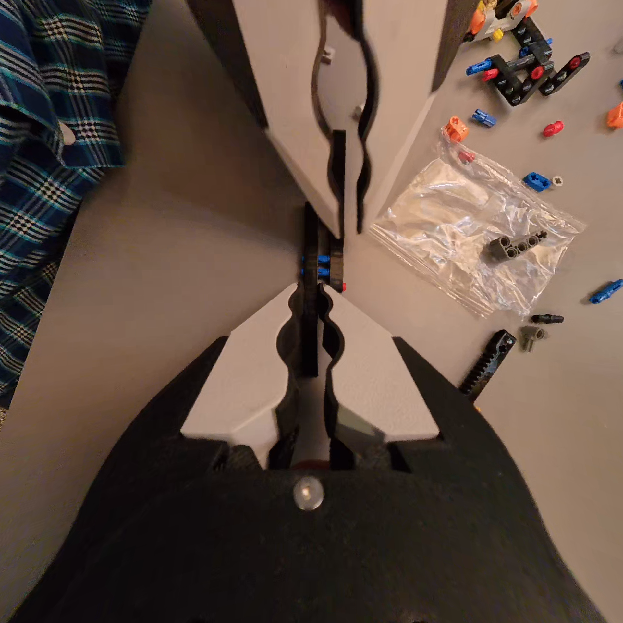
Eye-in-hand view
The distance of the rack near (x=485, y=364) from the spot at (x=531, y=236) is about 8.5 centimetres.
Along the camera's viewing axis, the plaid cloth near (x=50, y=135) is 11.0 centimetres out.
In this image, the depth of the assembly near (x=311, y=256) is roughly 15.3 centimetres.
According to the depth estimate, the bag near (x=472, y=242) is 16.6 centimetres from the camera.
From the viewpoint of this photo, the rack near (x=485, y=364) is 14.9 centimetres away.
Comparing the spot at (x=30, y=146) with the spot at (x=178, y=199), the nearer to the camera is the spot at (x=30, y=146).
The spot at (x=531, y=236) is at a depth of 16.0 centimetres.
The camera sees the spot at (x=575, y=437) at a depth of 15.3 centimetres.
